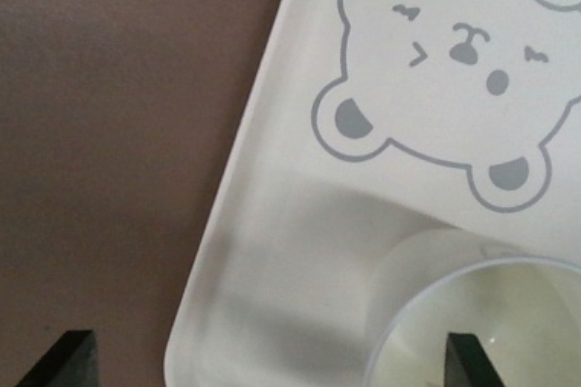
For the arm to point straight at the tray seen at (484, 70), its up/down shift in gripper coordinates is 3.3 inches up.
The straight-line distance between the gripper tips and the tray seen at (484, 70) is 5.1 inches.
